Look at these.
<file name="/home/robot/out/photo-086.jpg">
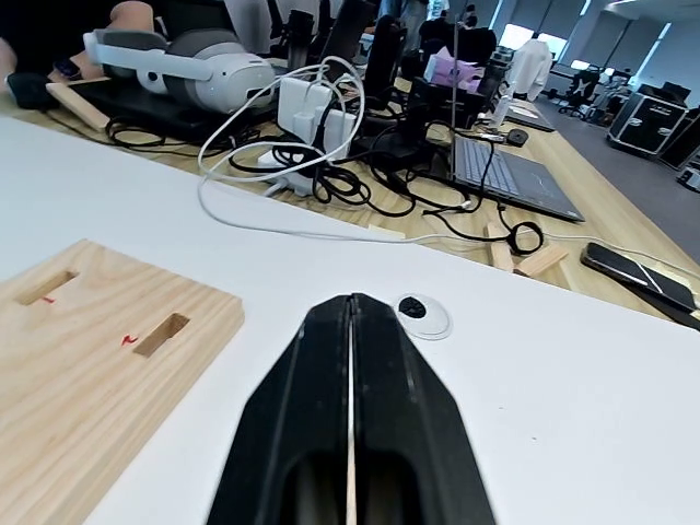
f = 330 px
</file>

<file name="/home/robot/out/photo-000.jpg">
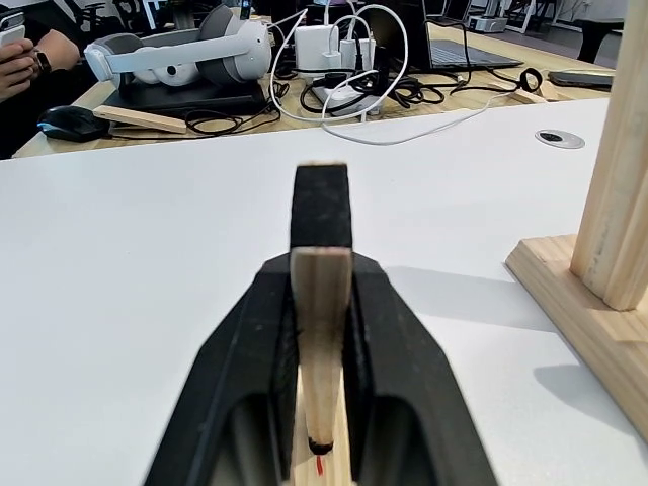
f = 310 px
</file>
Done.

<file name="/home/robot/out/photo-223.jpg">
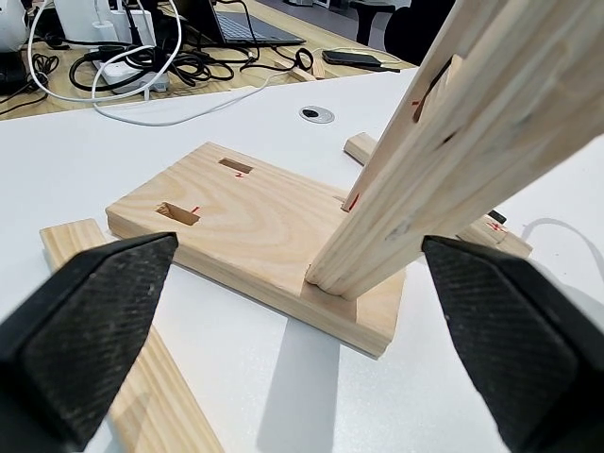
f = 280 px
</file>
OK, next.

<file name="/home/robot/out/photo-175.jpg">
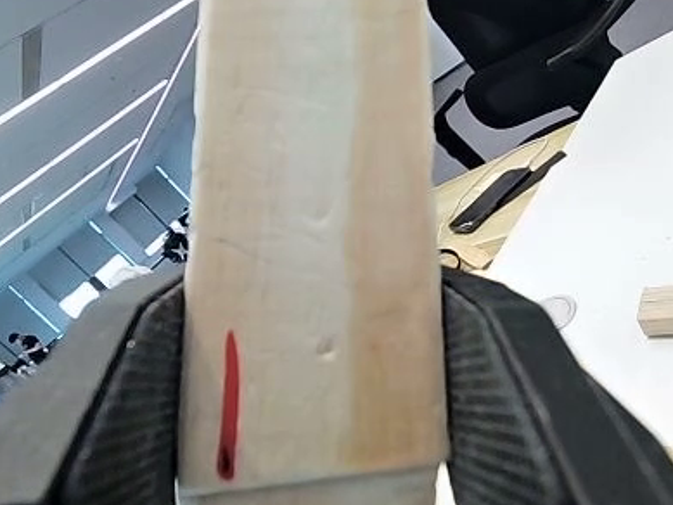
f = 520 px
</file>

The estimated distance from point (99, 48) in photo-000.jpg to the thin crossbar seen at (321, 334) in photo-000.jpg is 66.4cm.
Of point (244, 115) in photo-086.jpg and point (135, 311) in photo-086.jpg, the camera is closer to point (135, 311) in photo-086.jpg.
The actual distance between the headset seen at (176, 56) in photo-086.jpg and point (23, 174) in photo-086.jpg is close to 27.3cm.
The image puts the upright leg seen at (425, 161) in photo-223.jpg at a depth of 9.4cm.
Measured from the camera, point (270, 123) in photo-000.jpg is 49.5cm away.
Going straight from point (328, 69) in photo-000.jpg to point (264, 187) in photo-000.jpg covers 32.7cm.
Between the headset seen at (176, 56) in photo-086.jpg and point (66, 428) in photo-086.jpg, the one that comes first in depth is point (66, 428) in photo-086.jpg.
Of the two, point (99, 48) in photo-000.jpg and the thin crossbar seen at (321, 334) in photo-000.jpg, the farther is point (99, 48) in photo-000.jpg.
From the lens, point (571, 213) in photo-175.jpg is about 67.3cm away.
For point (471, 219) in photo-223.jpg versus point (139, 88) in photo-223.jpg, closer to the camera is point (471, 219) in photo-223.jpg.
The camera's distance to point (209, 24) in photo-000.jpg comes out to 48.5cm.
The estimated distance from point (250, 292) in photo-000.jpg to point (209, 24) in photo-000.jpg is 57.4cm.
